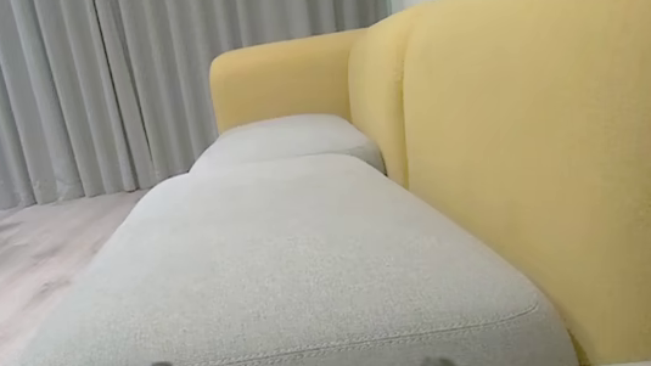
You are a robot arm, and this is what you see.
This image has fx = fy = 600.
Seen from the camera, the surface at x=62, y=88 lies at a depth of 3567 millimetres.
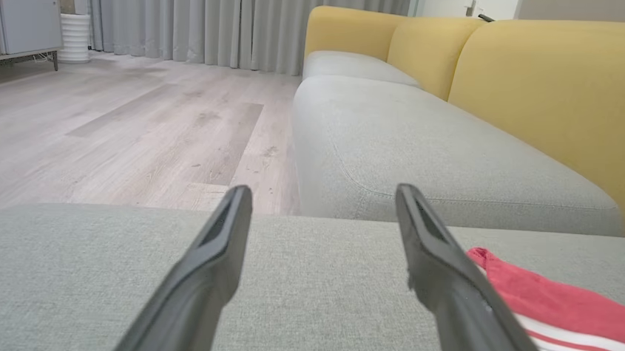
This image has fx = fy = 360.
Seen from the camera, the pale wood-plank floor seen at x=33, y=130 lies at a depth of 1472 millimetres.
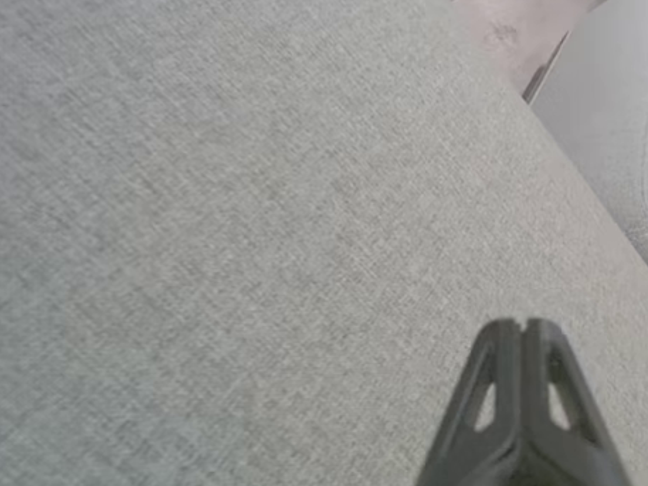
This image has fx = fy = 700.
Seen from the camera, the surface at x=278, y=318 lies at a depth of 171 millimetres.
